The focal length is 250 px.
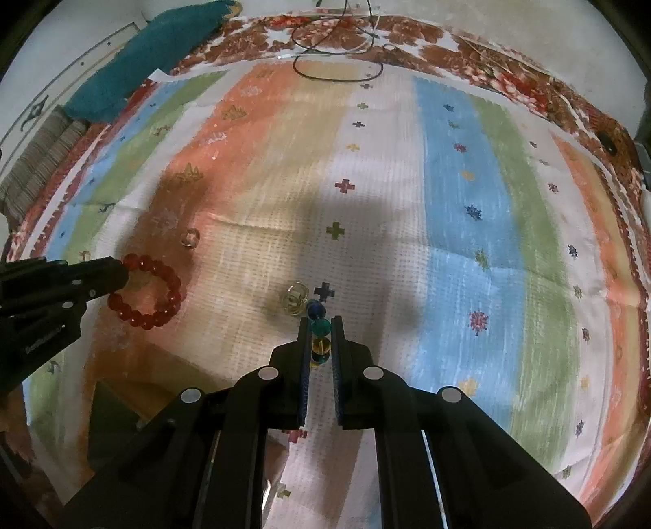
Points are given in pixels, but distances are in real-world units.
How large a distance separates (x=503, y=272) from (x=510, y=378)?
102 mm

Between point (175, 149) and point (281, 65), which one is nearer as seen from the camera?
point (175, 149)

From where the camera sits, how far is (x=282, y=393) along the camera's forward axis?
7.2 cm

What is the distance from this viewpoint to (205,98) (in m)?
0.336

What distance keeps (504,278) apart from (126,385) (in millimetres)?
372

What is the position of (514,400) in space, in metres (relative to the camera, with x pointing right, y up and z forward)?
(0.170, -0.120, 0.152)

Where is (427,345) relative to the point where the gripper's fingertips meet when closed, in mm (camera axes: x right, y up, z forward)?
(79, -25, 48)

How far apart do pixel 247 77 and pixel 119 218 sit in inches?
13.37

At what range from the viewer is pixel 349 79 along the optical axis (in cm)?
33.9

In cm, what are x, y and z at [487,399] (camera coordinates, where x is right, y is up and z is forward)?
(13.8, -11.2, 15.6)

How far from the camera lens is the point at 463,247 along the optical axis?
0.683 ft

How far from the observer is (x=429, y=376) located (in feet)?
0.551

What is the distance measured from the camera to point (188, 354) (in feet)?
0.590

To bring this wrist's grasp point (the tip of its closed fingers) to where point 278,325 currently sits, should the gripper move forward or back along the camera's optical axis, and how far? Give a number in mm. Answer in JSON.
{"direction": "forward", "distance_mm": 62}

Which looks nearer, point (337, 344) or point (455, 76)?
point (337, 344)

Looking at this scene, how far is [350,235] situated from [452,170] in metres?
0.157

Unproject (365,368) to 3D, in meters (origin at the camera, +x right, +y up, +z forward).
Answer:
(0.015, -0.036, 0.083)

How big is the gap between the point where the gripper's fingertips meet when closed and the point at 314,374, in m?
0.065

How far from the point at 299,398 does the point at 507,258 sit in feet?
0.784

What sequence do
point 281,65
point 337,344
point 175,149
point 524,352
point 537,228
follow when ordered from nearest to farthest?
point 337,344 → point 524,352 → point 537,228 → point 175,149 → point 281,65

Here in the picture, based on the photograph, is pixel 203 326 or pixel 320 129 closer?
pixel 203 326

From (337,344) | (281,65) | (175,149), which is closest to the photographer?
(337,344)

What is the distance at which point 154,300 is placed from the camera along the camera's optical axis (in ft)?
0.642

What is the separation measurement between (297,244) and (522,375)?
9.65 inches

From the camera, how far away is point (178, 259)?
21.5cm

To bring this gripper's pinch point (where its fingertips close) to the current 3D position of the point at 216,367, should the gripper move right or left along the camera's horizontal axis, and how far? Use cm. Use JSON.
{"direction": "left", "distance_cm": 8.9}

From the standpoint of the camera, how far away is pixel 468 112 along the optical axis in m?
0.313
